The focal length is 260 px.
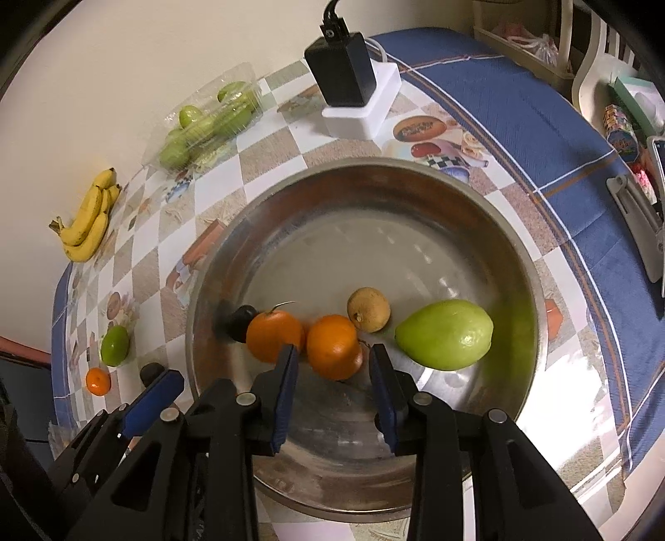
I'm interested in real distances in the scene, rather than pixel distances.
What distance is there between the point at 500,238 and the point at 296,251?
14.0 cm

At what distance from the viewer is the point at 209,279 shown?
17.4 cm

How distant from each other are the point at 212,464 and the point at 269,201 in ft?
0.545

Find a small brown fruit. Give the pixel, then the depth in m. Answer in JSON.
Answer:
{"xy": [369, 310], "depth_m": 0.139}

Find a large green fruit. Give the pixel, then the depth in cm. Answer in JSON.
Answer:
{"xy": [445, 335], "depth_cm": 11.3}

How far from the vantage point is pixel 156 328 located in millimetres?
221

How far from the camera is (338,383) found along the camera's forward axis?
15.5cm

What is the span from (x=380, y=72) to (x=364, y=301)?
23.1 centimetres

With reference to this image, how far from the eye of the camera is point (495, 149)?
0.163m

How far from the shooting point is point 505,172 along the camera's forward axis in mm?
155

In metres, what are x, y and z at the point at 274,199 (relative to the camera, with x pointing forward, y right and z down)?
(0.174, -0.041, -0.063)

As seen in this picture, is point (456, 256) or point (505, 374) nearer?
point (505, 374)

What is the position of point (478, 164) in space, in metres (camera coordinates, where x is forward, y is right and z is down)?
(0.164, 0.119, -0.098)

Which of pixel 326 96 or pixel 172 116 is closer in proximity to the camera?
pixel 326 96

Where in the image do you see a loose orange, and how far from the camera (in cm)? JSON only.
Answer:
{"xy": [274, 337], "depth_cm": 14.7}

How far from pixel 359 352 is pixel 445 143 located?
18.4 centimetres

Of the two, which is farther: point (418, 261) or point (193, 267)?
point (193, 267)

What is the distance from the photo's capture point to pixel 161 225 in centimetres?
26.0

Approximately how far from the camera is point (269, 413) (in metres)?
0.073

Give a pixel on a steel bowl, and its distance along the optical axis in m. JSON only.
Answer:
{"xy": [374, 165], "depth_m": 0.155}

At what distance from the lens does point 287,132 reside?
0.238 m
